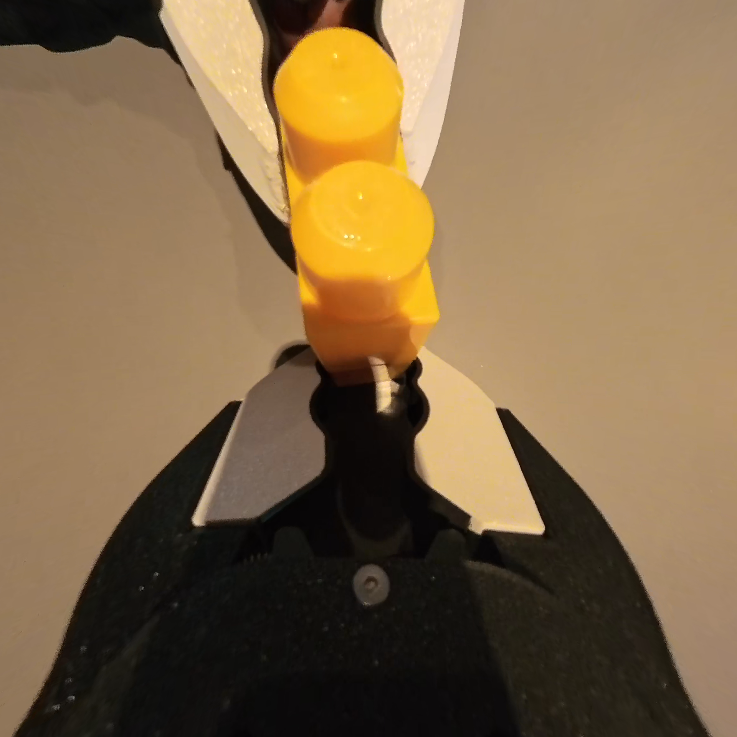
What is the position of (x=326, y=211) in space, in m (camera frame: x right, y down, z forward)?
(-0.007, -0.028, 0.055)

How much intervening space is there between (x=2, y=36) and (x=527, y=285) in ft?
1.07

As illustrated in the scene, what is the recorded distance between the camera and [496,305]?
6.06 inches

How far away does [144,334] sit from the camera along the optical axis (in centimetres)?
14.9

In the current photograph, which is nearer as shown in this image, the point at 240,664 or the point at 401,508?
the point at 240,664

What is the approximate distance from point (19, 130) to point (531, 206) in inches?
11.09

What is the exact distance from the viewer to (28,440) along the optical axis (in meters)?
0.14

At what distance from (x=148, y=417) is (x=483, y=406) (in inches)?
5.66

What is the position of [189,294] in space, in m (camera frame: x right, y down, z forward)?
(-0.088, -0.037, 0.153)

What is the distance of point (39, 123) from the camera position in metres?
0.17

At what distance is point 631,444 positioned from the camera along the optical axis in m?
0.14

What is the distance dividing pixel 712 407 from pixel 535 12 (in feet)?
0.81

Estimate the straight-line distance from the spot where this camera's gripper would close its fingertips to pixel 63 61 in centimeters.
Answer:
24.5

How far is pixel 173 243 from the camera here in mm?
158

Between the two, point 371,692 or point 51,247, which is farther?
point 51,247

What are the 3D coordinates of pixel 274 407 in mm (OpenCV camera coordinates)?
(-27, 11, 89)

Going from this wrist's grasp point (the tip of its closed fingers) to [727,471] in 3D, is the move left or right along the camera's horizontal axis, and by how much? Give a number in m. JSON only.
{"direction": "right", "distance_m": 0.162}

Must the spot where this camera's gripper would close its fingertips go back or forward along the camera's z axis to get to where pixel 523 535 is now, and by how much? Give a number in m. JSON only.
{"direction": "back", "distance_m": 0.084}

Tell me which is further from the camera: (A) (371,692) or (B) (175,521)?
(B) (175,521)

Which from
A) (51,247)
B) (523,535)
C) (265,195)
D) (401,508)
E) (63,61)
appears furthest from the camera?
(63,61)

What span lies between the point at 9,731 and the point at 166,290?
0.602 ft

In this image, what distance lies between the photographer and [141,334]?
0.15m

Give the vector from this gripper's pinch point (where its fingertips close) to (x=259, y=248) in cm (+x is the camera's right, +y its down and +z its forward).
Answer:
(-5.5, -5.1, 1.5)

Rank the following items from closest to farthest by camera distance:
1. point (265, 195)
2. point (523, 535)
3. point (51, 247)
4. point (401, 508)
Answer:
point (523, 535) < point (265, 195) < point (401, 508) < point (51, 247)

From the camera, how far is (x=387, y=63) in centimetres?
6.2

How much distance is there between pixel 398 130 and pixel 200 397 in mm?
131

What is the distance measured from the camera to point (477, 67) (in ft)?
0.60
